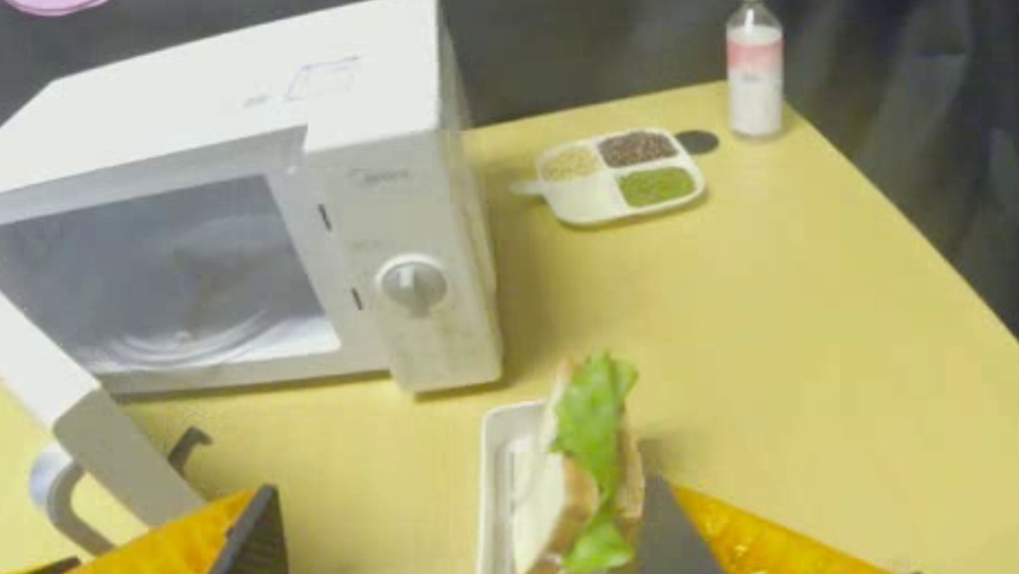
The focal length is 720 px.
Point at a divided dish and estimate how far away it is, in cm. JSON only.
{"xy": [616, 176], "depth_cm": 71.9}
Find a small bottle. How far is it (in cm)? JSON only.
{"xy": [754, 58], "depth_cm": 67.2}
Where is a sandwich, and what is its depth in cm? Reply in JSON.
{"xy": [583, 453], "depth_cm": 32.5}
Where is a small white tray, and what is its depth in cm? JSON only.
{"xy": [499, 519], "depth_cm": 41.0}
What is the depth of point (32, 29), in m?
0.795
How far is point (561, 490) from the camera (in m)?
0.319
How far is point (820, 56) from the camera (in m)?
0.828
